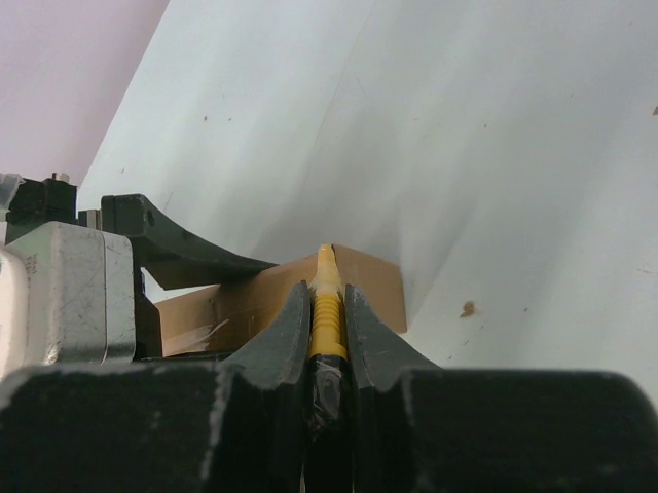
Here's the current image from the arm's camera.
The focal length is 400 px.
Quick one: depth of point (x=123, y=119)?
61.7 centimetres.
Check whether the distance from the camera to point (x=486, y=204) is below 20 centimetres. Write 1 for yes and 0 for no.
0
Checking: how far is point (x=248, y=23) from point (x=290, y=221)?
30.1 centimetres.
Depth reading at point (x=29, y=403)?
3.3 centimetres.
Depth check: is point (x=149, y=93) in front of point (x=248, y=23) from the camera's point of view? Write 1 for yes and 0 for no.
0
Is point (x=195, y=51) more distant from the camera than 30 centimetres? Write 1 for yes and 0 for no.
1
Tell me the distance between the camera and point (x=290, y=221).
37.7 centimetres.
